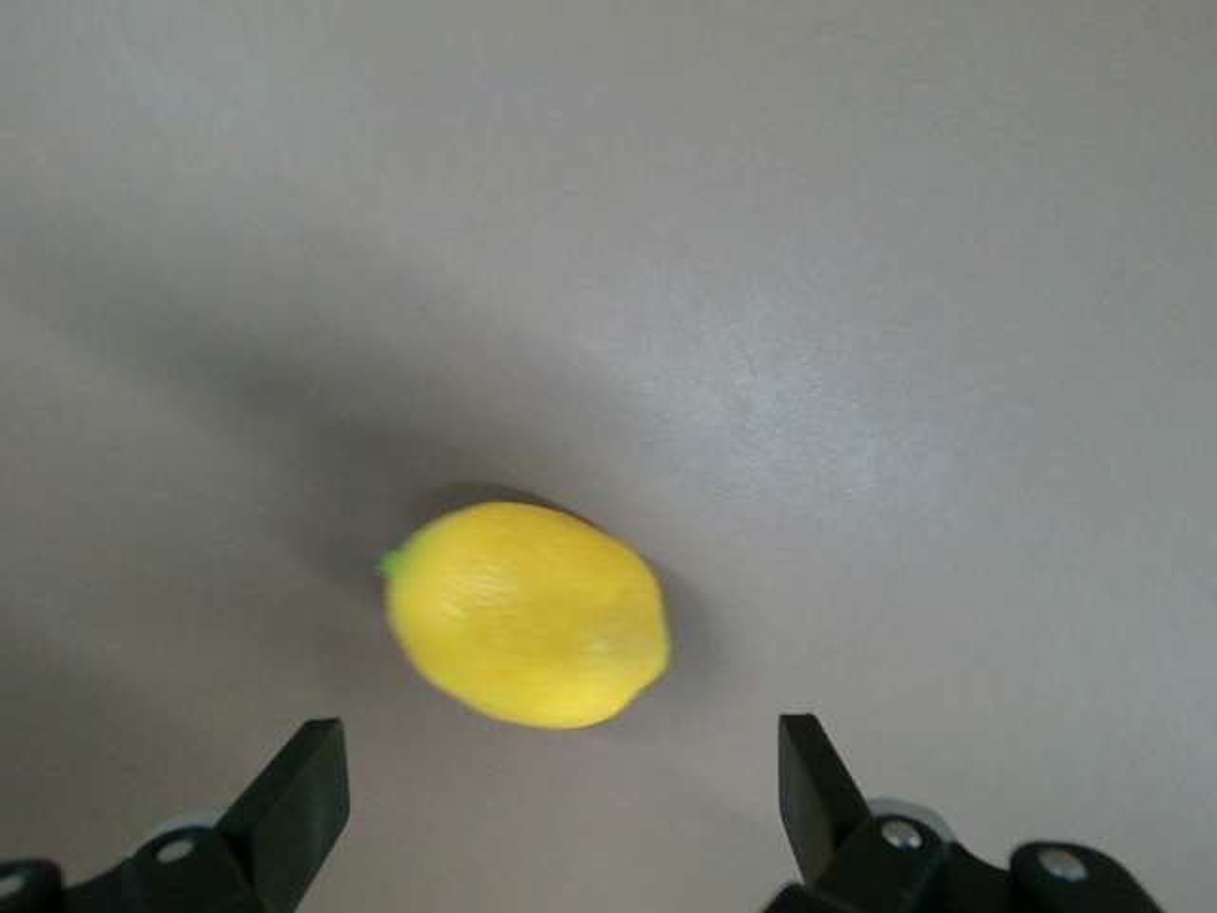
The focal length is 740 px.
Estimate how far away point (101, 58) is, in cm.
23.0
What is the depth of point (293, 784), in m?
0.12
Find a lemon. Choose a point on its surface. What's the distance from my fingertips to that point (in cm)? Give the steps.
Where the fingertips would meet: at (564, 727), depth ≈ 16.4 cm
Lemon: at (525, 613), depth ≈ 20.4 cm
Forward = object depth − fingertip depth = 20.4 − 16.4 = 4.0 cm
Right of the fingertips ≈ -1.3 cm
Down from the fingertips ≈ -1.7 cm
Distance = √(forward² + right² + down²) = √(4.0² + (-1.3)² + (-1.7)²) = 4.5 cm
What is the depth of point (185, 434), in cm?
24.3
